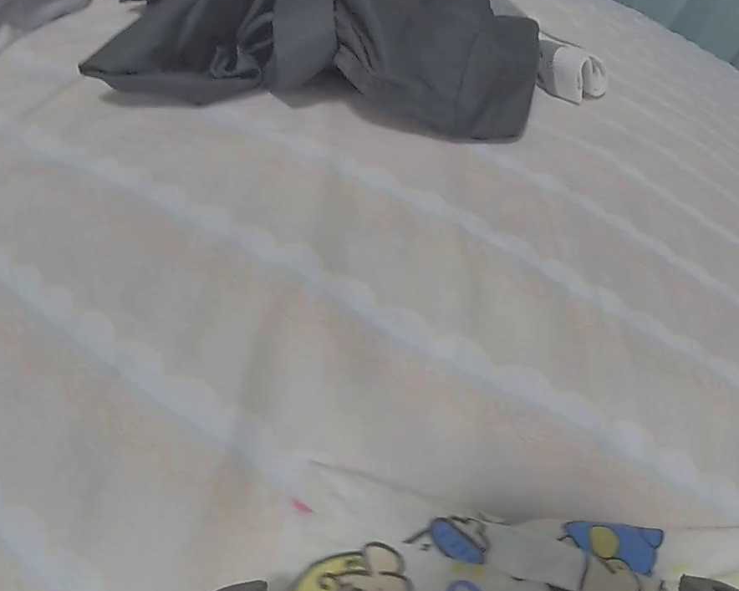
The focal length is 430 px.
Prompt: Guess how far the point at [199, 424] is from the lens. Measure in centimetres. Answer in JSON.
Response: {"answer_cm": 15.5}

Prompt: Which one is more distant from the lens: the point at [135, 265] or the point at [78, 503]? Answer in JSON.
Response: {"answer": "point at [135, 265]"}

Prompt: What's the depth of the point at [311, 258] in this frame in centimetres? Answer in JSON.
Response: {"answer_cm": 20.7}

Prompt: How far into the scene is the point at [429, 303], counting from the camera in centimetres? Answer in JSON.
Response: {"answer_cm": 19.8}

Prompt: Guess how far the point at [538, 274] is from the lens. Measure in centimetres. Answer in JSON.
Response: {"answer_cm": 21.8}

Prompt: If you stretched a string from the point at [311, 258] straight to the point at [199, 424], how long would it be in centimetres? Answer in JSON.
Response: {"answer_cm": 8.9}

